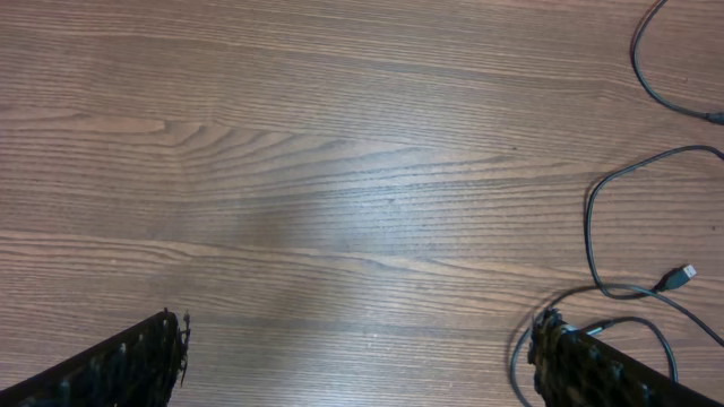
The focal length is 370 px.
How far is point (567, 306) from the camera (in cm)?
40.8
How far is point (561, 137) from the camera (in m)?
0.420
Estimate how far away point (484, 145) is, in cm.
41.0
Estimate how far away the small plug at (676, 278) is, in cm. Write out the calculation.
Physical size ≈ 5.4 cm
Edge pixels: (655, 291), (694, 268)
Size in pixels = √((694 - 655)² + (291 - 268)²) = 45 px
Depth = focal length × physical size / size in pixels = 370 × 5.4 / 45 = 44.4 cm
